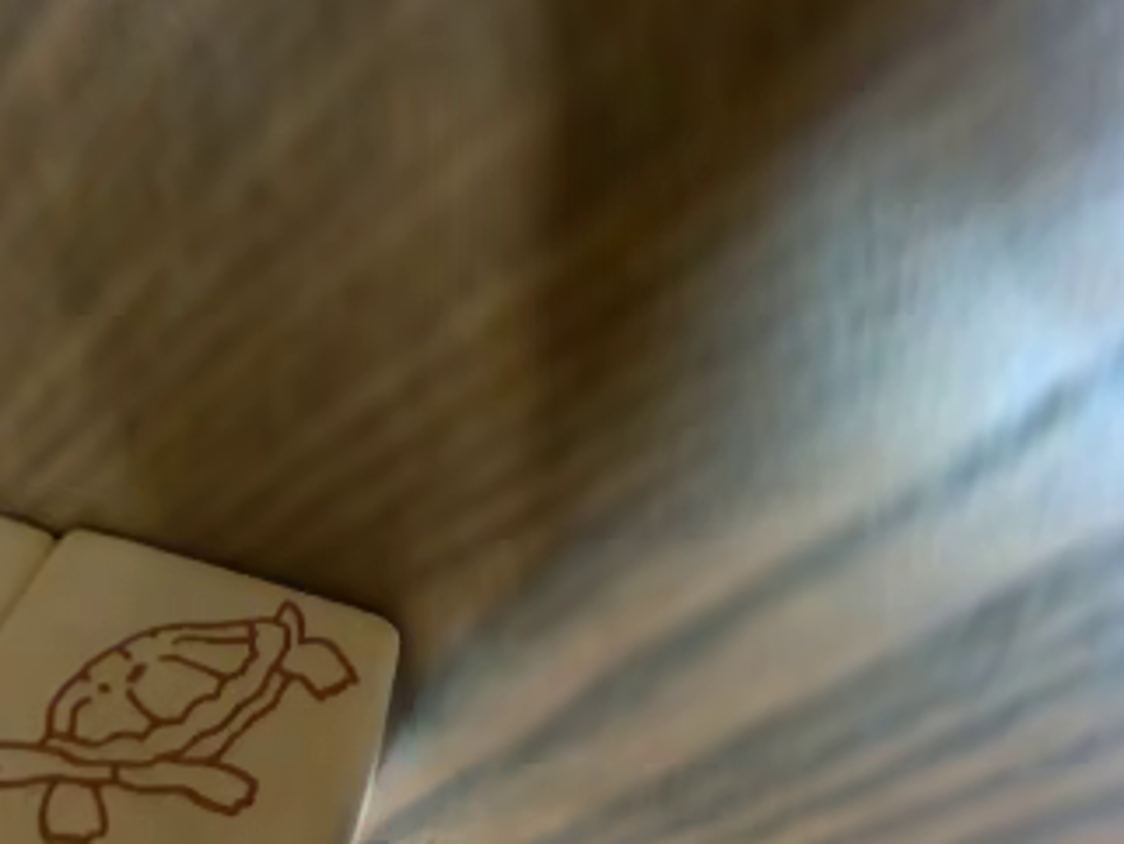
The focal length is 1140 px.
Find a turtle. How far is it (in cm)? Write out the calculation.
Pixel: (180, 688)
Endpoints: (40, 826), (307, 633)
Size in the image = sqrt((307 - 40)**2 + (826 - 633)**2) = 329 px
Actual size ~ 2.5 cm
Depth = focal length * actual size / size in the image = 1140 * 2.5 / 329 = 8.7 cm
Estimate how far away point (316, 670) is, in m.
0.091
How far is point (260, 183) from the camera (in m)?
0.071
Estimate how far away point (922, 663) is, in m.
0.084
